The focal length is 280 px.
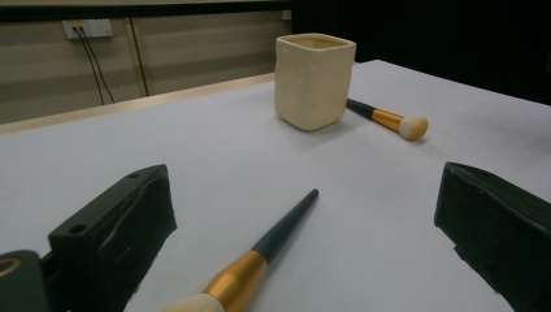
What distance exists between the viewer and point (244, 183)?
0.284 meters

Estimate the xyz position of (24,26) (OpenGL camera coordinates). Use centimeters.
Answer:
(-95.7, 49.2, -106.6)

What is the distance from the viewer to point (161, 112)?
41.5 cm

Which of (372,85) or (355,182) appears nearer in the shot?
(355,182)

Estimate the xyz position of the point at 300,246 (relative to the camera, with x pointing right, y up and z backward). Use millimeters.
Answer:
(19, -70, -220)

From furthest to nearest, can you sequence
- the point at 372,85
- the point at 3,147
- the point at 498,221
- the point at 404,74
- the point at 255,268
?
the point at 404,74 > the point at 372,85 > the point at 3,147 > the point at 255,268 > the point at 498,221

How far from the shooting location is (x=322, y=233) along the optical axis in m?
0.232

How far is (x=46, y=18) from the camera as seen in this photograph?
2.822 ft

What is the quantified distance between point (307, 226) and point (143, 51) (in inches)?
57.52

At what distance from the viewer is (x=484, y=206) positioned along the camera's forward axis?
73 mm

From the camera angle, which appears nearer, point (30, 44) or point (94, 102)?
point (30, 44)

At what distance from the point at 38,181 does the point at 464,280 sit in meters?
0.381

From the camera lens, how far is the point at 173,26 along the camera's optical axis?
1.428 meters

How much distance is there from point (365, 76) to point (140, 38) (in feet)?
3.953

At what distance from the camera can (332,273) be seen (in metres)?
0.201

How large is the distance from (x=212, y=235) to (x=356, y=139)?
227mm

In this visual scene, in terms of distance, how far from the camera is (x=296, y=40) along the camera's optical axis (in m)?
0.384

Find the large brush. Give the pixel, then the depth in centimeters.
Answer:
[260,259], 18.9 centimeters
